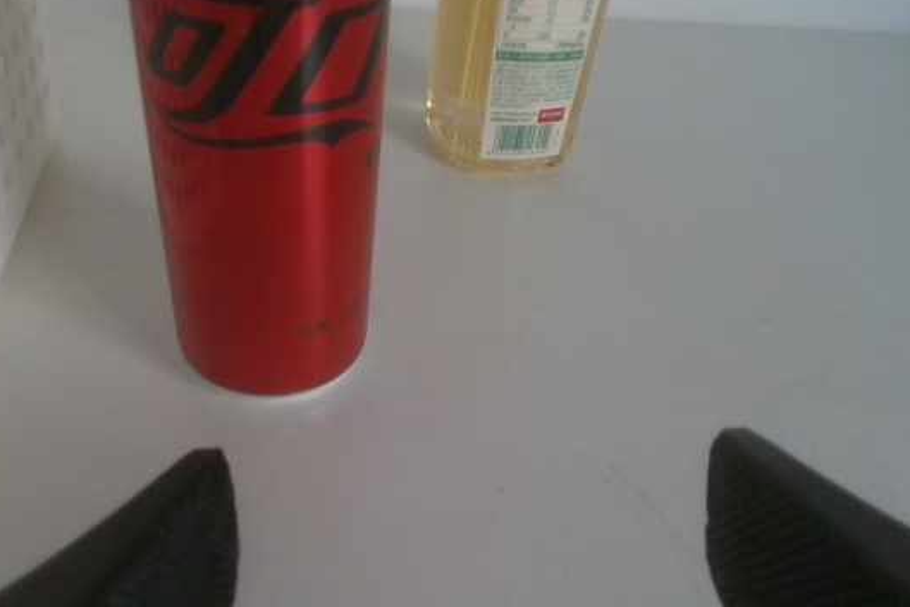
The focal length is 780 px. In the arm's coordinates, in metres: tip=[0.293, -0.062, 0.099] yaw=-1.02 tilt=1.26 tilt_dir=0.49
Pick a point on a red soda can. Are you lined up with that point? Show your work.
Red soda can: at (264, 177)
Spot straight below the gripper: below the image
Error right in the image ≈ -0.046 m
Error up in the image ≈ 0.082 m
Image right, in the arm's axes = (cos(yaw), sin(yaw)) = (cos(-1.02), sin(-1.02)) = (0.523, -0.852)
Image up, in the arm's axes = (-sin(yaw), cos(yaw)) = (0.852, 0.523)
Move = error right · image right + error up · image up = -0.046 · (0.523, -0.852) + 0.082 · (0.852, 0.523) = (0.046, 0.082) m
Target = tip + move = (0.293, -0.062) + (0.046, 0.082) = (0.339, 0.020) m
Distance to move = √(0.046² + 0.082²) = 0.094 m
Lined up (within 0.02 m)? 0.094 ≥ 0.02, so no
